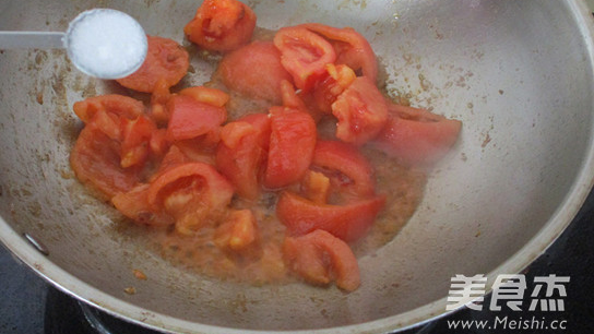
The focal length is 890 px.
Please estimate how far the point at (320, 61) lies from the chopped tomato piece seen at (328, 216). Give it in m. Around 0.100 meters
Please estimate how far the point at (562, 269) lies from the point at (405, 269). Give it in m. Around 0.091 meters
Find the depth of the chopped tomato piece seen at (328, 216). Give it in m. Around 0.471 meters
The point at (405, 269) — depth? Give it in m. Around 0.474 meters
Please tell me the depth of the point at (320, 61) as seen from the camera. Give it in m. Around 0.525 meters
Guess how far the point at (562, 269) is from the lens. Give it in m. Around 0.490 meters
